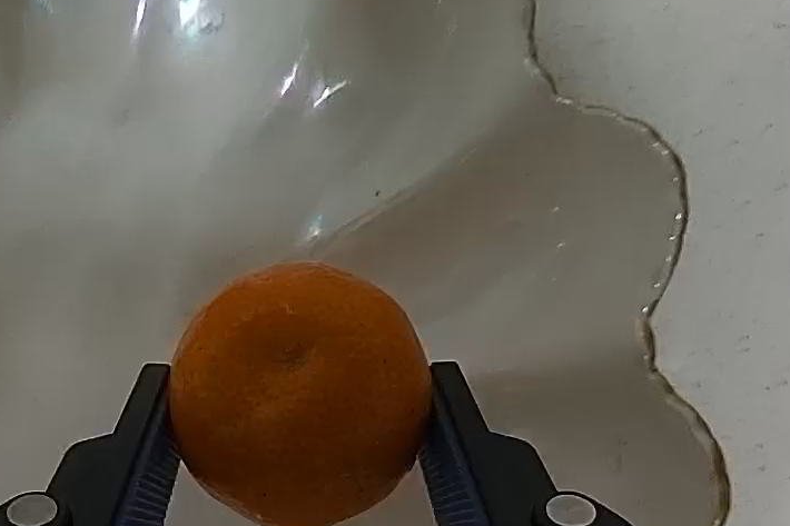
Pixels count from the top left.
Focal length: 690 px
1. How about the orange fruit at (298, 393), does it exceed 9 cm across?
no
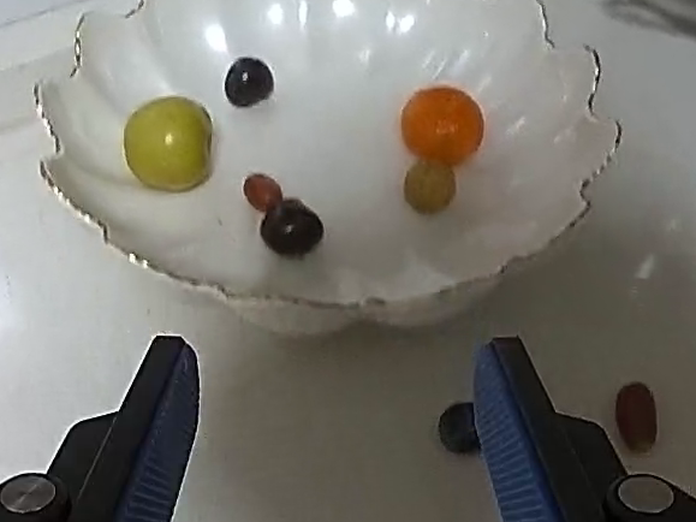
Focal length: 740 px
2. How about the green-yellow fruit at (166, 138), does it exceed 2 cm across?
yes
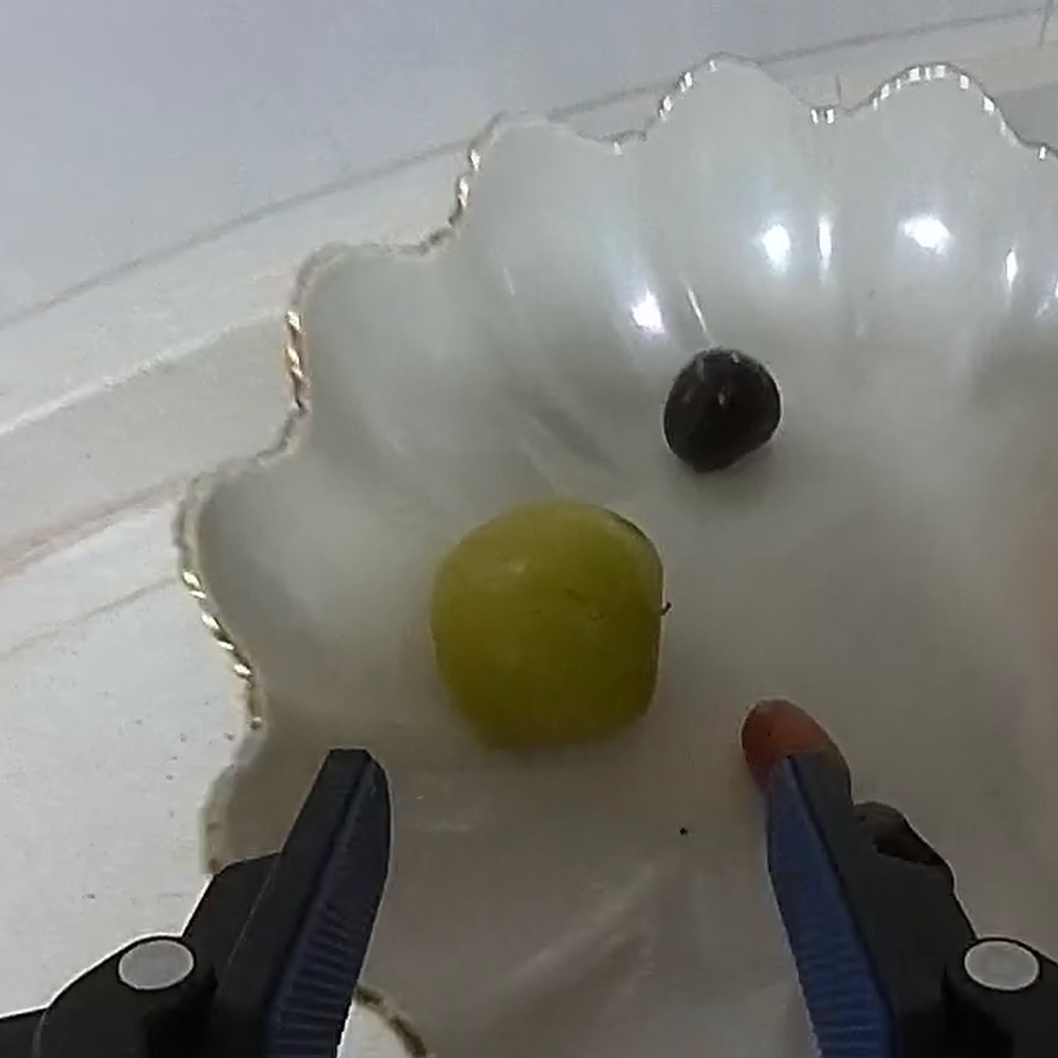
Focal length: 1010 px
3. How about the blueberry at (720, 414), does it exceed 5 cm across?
no
